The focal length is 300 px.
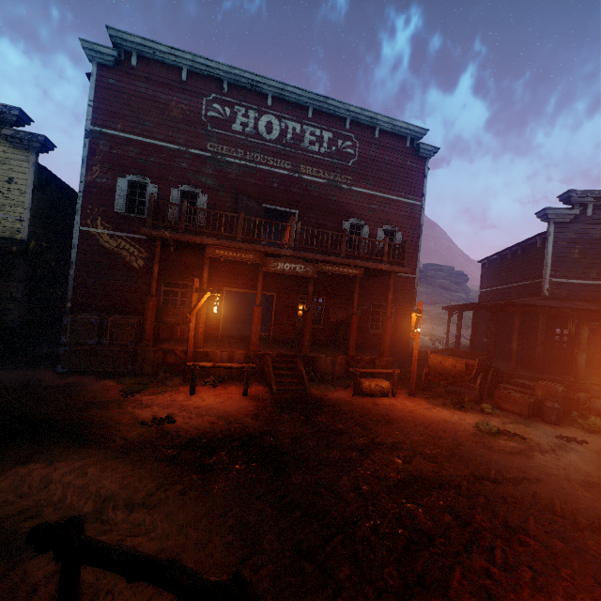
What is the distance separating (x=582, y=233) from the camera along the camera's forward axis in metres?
13.1

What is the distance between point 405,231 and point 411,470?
13173 mm

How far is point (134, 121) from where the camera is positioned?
40.4 feet

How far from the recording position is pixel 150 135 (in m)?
12.5

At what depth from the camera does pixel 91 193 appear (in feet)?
39.0

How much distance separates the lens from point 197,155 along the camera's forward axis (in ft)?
42.8

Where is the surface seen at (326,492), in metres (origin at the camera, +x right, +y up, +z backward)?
(0.40, -2.99, -4.68)

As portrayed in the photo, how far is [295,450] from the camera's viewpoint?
5.97m

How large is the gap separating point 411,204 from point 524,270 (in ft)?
21.6

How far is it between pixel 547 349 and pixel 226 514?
14079 mm

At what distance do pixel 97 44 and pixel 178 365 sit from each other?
12.7 metres

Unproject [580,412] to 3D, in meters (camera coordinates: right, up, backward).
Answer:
(9.07, -3.63, -9.73)

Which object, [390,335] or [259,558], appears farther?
[390,335]

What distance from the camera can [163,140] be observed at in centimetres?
1266

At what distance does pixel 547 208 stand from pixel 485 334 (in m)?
9.06

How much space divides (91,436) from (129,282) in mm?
8033

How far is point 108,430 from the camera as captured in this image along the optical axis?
5996 mm

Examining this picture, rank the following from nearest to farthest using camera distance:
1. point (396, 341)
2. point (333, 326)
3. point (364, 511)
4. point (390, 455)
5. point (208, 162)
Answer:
point (364, 511) → point (390, 455) → point (208, 162) → point (333, 326) → point (396, 341)

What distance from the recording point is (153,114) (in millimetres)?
12516

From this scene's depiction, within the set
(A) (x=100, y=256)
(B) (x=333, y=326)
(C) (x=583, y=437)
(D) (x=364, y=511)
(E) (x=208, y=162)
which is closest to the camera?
(D) (x=364, y=511)

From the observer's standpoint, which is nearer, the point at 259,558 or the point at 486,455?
the point at 259,558

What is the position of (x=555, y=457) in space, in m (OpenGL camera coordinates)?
(5.77, -3.56, -6.80)
